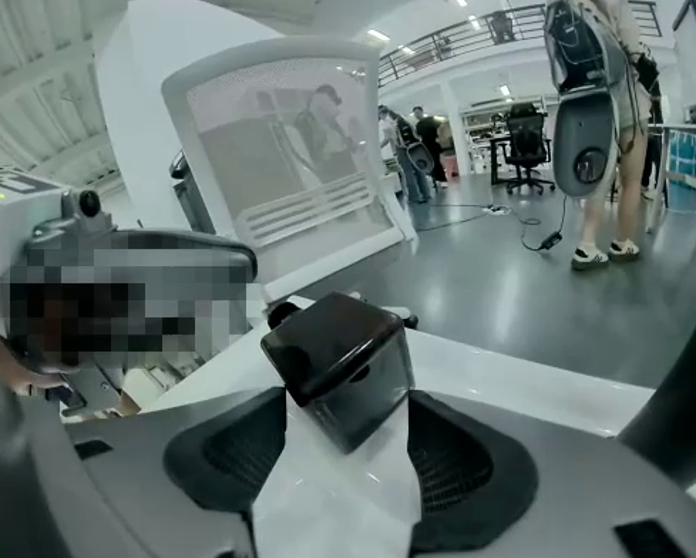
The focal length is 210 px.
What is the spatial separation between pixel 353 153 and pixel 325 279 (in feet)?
1.043

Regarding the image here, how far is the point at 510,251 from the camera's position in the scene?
1166 mm

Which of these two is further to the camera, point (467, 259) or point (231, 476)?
point (467, 259)

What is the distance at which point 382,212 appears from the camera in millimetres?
583

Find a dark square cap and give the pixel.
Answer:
[335,353]

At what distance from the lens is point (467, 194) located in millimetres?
2661

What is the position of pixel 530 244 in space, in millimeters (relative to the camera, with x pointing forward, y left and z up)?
(1165, -1187, 236)

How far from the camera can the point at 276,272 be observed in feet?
1.531

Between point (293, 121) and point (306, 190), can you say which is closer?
point (293, 121)

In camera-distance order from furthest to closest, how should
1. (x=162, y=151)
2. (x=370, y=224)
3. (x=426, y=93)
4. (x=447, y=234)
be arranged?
(x=426, y=93), (x=447, y=234), (x=162, y=151), (x=370, y=224)

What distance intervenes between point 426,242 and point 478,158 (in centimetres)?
386.7

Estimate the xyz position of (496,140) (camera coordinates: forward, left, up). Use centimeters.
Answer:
(259.7, -223.4, 211.7)

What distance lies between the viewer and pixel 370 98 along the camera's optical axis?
16.72 inches

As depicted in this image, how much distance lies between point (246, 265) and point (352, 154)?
1.583 feet

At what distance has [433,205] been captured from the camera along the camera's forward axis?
258.0 cm

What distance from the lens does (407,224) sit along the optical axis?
1.902 ft

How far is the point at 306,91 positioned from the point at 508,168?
3930 mm

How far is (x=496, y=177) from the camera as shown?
2834 millimetres
